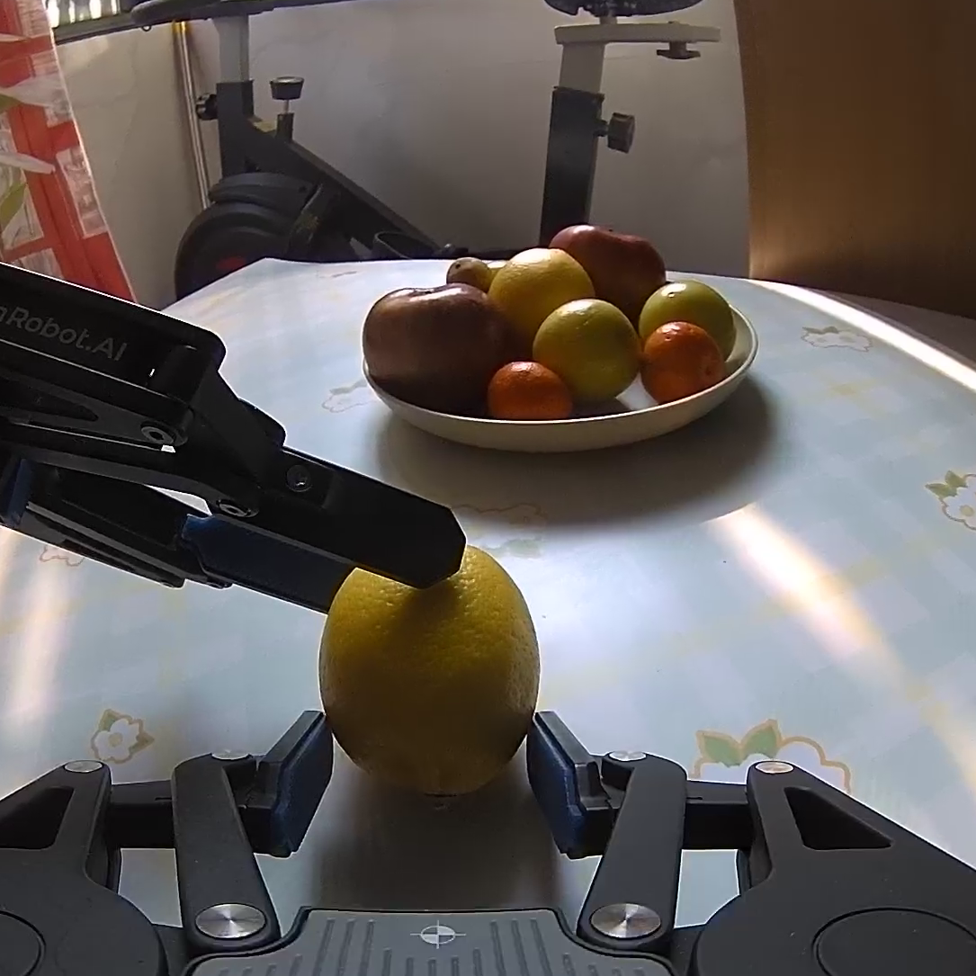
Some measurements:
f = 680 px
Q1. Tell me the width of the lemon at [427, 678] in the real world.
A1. 1.7 inches

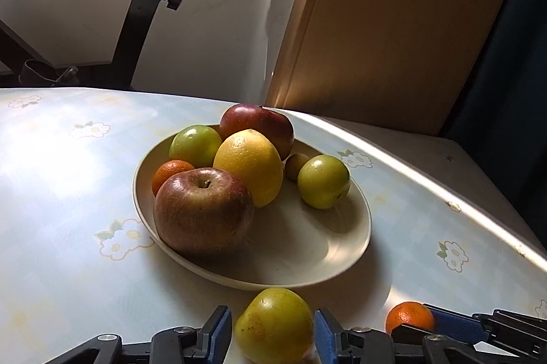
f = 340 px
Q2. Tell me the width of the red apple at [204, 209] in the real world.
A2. 2.5 inches

